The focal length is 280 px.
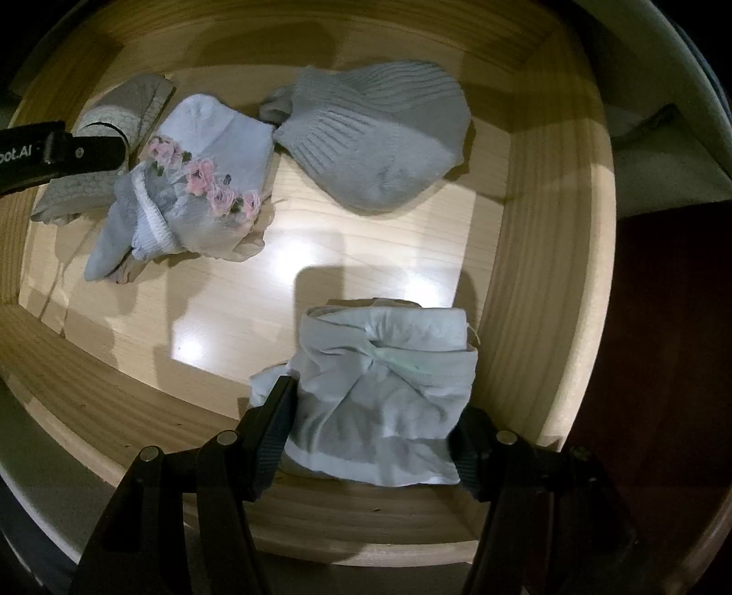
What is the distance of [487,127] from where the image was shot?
0.426 feet

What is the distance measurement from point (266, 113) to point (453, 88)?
108mm

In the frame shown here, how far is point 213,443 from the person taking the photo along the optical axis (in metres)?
0.067

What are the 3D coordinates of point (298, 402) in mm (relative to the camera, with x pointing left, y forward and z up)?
(24, 99, -34)

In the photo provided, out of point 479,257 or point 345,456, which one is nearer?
point 345,456

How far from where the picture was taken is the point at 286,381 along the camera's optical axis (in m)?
0.098

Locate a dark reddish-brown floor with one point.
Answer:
(664, 366)

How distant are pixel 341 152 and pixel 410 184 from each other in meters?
0.037

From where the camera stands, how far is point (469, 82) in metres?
0.125

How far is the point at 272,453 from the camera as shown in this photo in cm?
7.7

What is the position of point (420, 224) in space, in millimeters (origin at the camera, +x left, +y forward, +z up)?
(-27, 132, 42)

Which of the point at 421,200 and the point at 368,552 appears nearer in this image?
the point at 368,552

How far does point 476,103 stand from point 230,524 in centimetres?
21.5

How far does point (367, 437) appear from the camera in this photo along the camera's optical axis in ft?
0.293

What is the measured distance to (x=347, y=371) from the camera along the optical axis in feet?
0.308

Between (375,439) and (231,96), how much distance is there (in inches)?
7.31

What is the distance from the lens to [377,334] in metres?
0.094

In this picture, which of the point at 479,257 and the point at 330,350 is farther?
the point at 479,257
